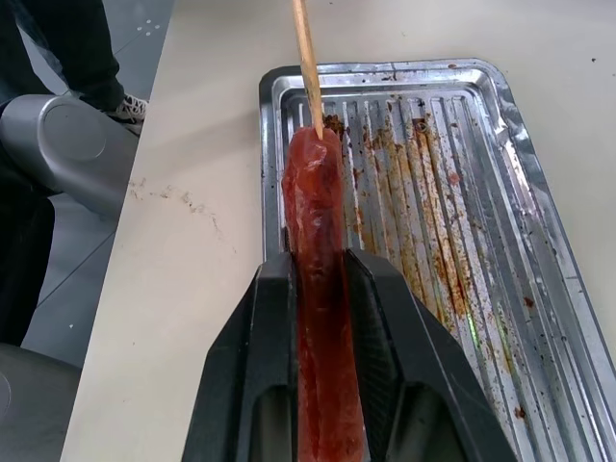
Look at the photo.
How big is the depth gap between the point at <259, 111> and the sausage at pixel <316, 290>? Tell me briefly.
11.3cm farther.

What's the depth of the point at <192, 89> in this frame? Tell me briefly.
The camera is 22.1cm from the point at <192, 89>.

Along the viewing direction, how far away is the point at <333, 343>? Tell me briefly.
The depth is 9.3cm.

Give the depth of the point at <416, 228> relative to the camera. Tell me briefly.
The point at <416, 228> sits about 19.6cm away.

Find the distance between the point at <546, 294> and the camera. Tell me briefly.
About 18.0cm.

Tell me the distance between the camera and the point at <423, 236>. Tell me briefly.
Somewhere near 19.4cm.

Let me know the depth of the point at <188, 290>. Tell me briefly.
Estimated at 17.5cm.

